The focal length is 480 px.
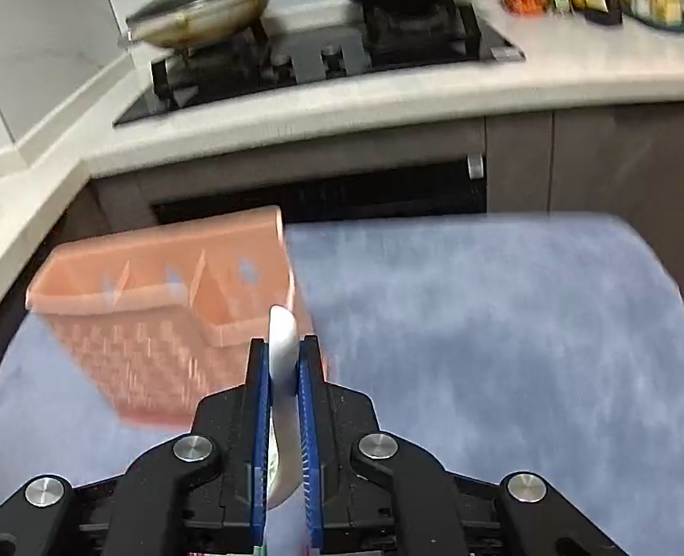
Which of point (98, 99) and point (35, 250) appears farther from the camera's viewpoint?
point (98, 99)

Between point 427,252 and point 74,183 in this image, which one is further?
point 74,183

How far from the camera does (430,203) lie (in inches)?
31.66

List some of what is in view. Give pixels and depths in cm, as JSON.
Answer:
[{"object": "blue cloth", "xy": [513, 375], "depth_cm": 33.9}, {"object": "white spoon", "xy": [281, 343], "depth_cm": 10.9}, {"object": "pink slotted utensil holder", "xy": [166, 312], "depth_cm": 27.0}]

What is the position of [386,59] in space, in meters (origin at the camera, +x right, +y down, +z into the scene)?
(0.086, -0.383, 0.785)

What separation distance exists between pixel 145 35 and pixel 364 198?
52.8 cm

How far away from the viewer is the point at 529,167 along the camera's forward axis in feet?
2.469

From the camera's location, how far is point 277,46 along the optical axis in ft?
3.197

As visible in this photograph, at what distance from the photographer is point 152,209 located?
0.809 meters

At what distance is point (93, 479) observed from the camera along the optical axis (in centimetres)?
32.8

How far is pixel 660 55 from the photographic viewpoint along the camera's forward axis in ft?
2.231

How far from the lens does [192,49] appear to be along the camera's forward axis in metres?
0.888

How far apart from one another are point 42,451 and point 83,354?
0.132 metres

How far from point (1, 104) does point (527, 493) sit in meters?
0.941

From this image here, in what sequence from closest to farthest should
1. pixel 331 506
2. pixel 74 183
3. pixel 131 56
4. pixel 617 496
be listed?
pixel 331 506, pixel 617 496, pixel 74 183, pixel 131 56

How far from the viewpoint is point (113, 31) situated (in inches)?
41.56

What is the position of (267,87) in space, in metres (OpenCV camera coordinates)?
(-0.123, -0.326, 0.770)

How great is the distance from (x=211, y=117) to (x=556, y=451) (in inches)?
26.89
